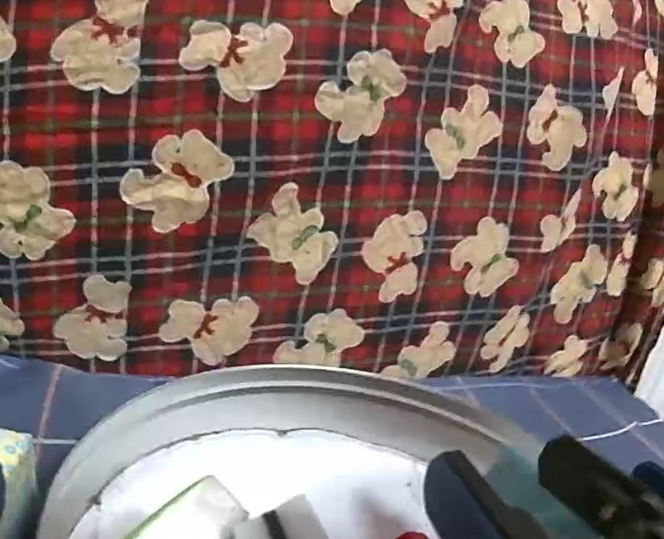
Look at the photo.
I want to know how far the spot at 211,208 is from the camera. Answer in a sentence. Answer: The spot at 211,208 lies at roughly 34.6 cm from the camera.
I'd like the distance from the camera to the spot at 356,521. Tell me briefly. Answer: The spot at 356,521 sits 26.0 cm from the camera.
Measure the spot at 184,315 to the spot at 184,356, straight line. Answer in a sentence. Answer: The vector from the spot at 184,315 to the spot at 184,356 has a length of 3.7 cm.
camera to the spot at 184,356 distance pls
Answer in a sentence. Answer: The distance between the lens and the spot at 184,356 is 38.8 cm.
